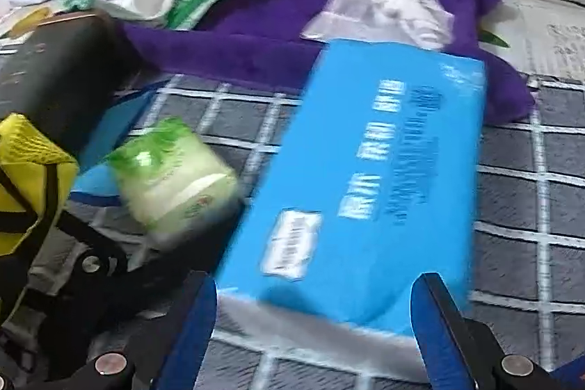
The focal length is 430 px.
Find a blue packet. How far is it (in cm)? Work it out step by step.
Position in the image: (364, 202)
Edges: (268, 167), (471, 230)
Size in the image = sqrt((471 - 268)**2 + (230 - 167)**2) = 213 px
Physical size ~ 8.5 cm
Distance = focal length * physical size / size in the image = 430 * 8.5 / 213 = 17.2 cm
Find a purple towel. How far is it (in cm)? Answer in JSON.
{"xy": [248, 42], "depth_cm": 26.9}
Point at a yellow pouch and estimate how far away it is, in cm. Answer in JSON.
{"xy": [5, 208], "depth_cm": 17.3}
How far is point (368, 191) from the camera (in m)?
0.160
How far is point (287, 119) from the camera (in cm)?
27.2
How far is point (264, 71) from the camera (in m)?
0.281
